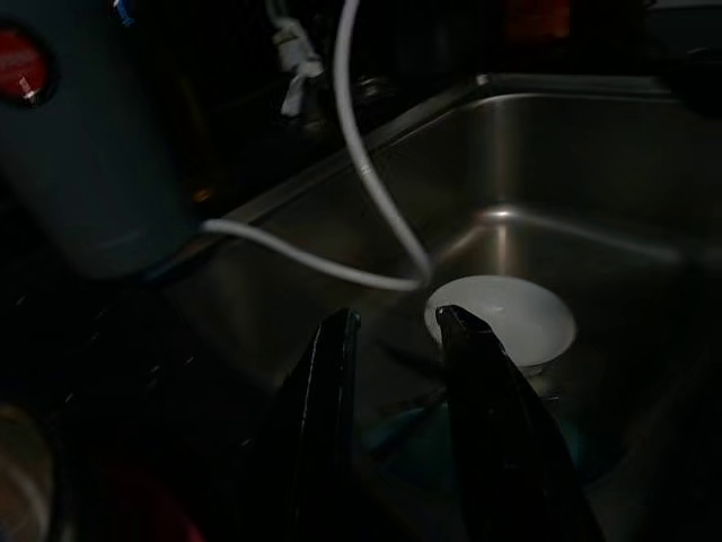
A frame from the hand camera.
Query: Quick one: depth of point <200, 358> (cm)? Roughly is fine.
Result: Estimated at 27 centimeters.
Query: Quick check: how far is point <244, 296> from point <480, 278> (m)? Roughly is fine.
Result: Roughly 0.27 meters in a straight line.
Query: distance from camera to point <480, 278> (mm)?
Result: I'd say 529 millimeters.
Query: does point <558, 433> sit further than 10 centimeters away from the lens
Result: nope
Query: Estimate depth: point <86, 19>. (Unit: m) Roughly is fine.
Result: The depth is 0.30 meters.
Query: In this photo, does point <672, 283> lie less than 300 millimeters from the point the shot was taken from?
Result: nope
